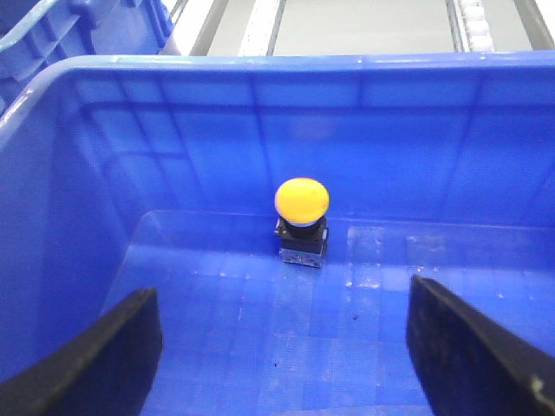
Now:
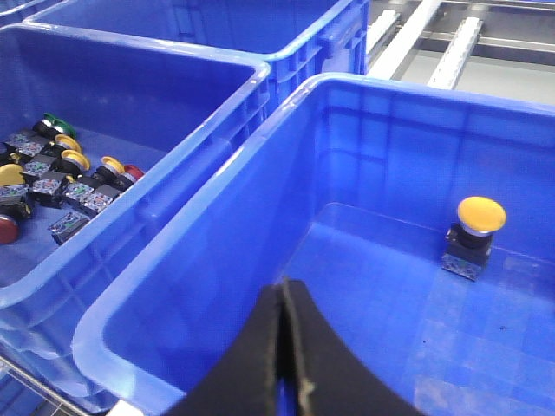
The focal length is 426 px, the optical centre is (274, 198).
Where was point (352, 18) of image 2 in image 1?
out of view
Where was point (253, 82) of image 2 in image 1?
out of view
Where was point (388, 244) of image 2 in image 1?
[222, 249]
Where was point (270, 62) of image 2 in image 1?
out of view
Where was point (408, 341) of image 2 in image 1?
[259, 370]
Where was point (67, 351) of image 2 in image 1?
out of view
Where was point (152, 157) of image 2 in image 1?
out of view
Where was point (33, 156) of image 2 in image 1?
out of view
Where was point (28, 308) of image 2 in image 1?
out of view
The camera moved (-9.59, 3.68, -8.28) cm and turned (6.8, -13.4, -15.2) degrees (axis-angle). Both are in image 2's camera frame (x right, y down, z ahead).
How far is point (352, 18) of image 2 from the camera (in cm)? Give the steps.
In image 1: out of view, so can't triangulate
Depth ≈ 57.8 cm
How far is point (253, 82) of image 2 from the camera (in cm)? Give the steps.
In image 1: out of view, so can't triangulate
Depth ≈ 40.9 cm
